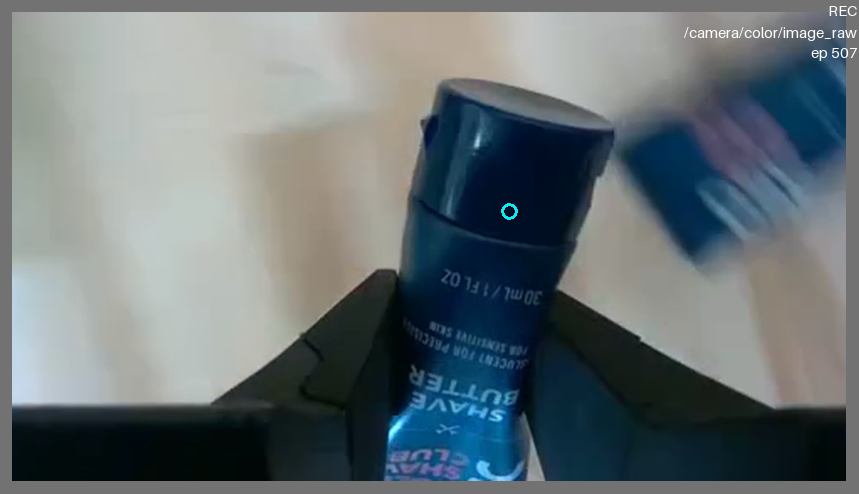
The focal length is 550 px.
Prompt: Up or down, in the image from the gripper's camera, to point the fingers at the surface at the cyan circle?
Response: up

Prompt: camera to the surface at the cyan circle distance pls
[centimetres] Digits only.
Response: 7.6

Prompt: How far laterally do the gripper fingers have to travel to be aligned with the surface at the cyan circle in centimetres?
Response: right: 0.5

